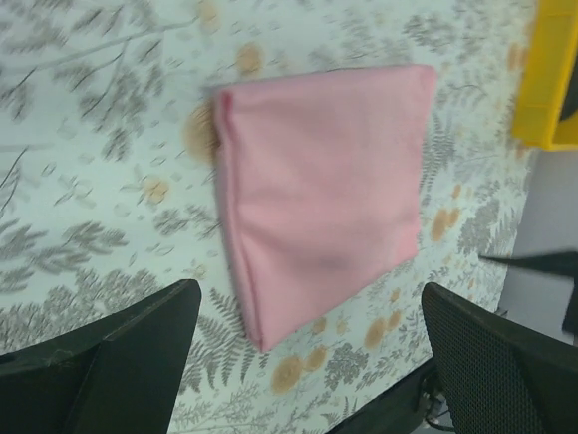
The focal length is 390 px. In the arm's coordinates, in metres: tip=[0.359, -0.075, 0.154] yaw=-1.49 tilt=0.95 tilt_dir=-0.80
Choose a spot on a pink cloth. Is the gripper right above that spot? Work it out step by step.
Pink cloth: pixel (320, 172)
Where the gripper would land: (147, 221)
Offset right in the image ≈ 0.130 m
Offset up in the image ≈ 0.019 m
Image right, in the arm's axes = (cos(yaw), sin(yaw)) = (cos(-1.49), sin(-1.49)) = (0.081, -0.997)
Image up, in the arm's axes = (-sin(yaw), cos(yaw)) = (0.997, 0.081)
Move = offset right × image right + offset up × image up = 0.130 × (0.081, -0.997) + 0.019 × (0.997, 0.081) = (0.029, -0.128) m
New position = tip + move = (0.359, -0.075) + (0.029, -0.128) = (0.388, -0.203) m
Length of the move = √(0.029² + (-0.128)²) = 0.131 m
Lined up (within 0.02 m)? 0.131 ≥ 0.02, so no
